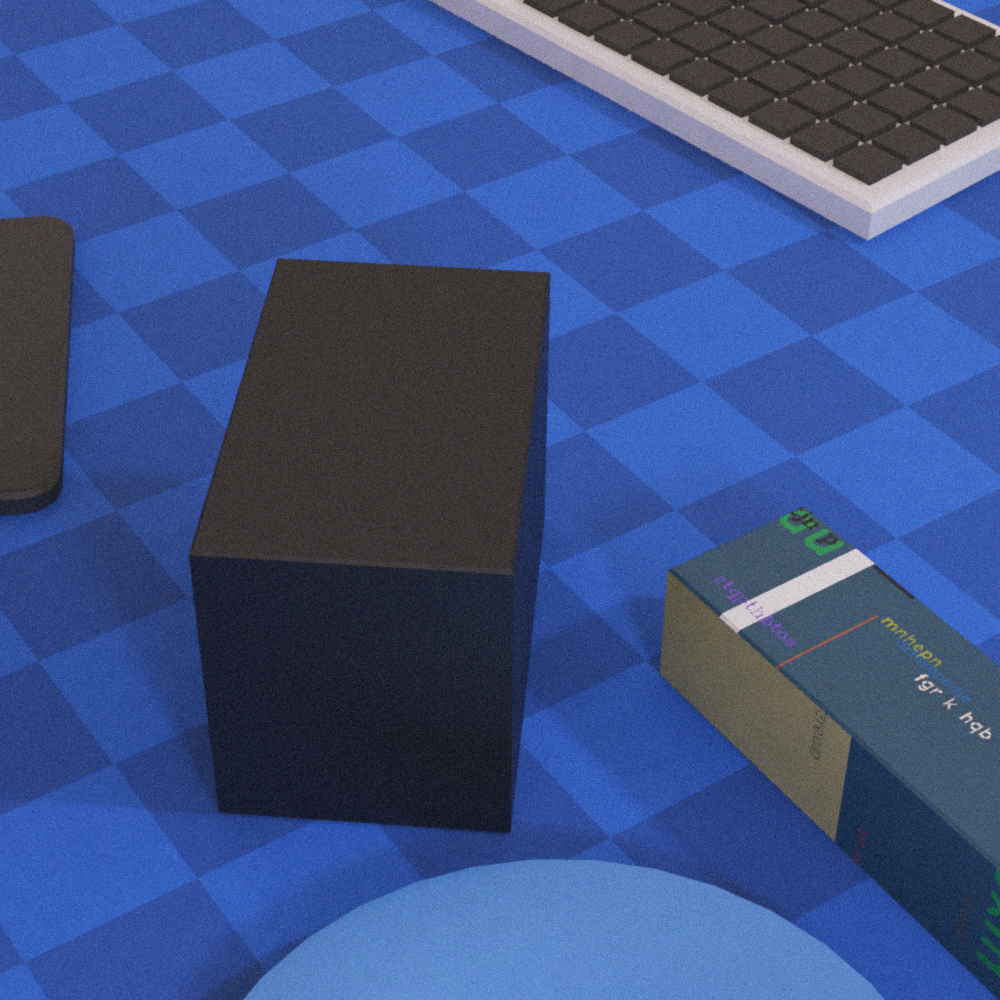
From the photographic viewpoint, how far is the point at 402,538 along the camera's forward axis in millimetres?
453

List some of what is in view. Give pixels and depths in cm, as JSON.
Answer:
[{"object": "box", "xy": [377, 546], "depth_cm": 45.1}]

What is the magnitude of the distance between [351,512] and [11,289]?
0.236 meters

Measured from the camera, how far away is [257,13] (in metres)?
0.810

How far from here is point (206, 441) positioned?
0.610 metres

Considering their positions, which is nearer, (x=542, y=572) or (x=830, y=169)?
(x=542, y=572)

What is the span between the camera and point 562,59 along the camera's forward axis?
0.769 meters

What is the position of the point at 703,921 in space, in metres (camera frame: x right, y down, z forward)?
(0.044, 0.090, 0.460)

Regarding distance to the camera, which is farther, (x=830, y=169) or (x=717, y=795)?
(x=830, y=169)

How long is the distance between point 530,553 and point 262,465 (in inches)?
2.96

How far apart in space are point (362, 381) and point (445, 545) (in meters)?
0.061

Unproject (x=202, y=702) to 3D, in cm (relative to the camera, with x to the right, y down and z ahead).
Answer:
(-7.3, 5.0, 53.0)

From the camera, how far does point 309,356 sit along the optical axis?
1.649ft

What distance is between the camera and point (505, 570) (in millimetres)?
445

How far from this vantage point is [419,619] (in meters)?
0.456

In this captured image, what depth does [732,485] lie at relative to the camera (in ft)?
1.955

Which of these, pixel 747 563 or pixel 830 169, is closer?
pixel 747 563

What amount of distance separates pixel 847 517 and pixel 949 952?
149 mm
